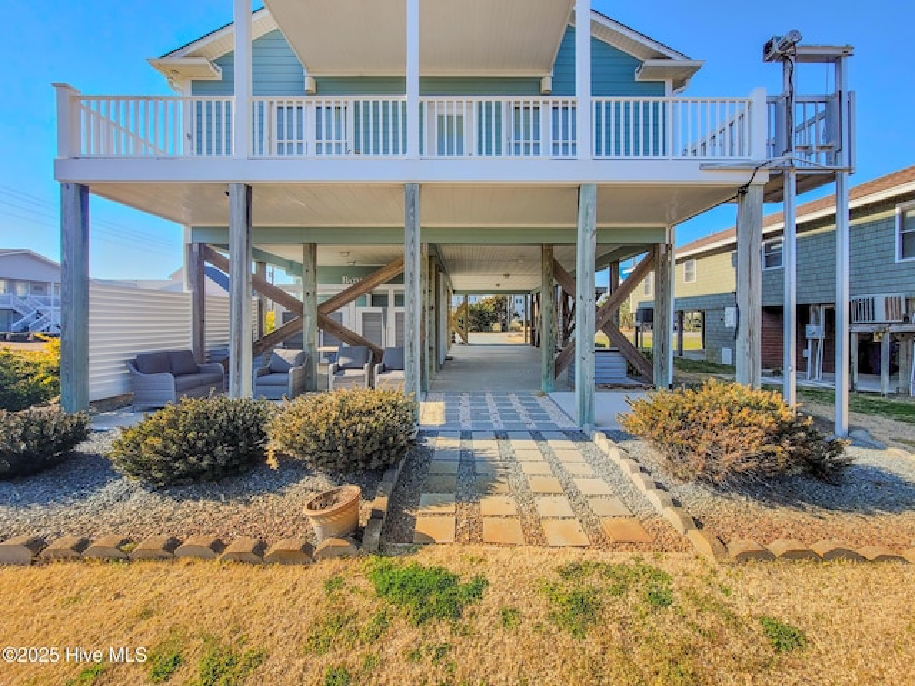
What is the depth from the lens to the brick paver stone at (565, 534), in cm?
307.0
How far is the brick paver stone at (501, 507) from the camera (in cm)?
346.1
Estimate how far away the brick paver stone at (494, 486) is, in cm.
387.7
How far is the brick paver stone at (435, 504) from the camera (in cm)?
350.8
